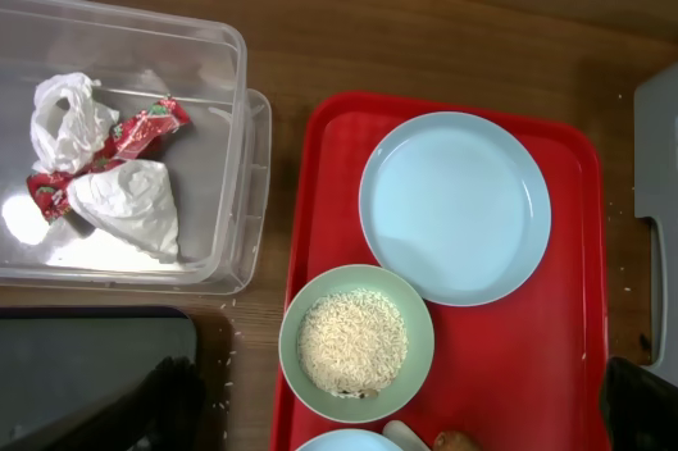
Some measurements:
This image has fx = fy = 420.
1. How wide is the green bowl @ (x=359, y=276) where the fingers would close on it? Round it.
12 centimetres
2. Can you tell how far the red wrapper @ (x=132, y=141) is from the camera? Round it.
34 centimetres
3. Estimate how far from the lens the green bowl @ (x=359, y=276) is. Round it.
34 centimetres
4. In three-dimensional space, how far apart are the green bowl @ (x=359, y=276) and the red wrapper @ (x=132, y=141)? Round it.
22 centimetres
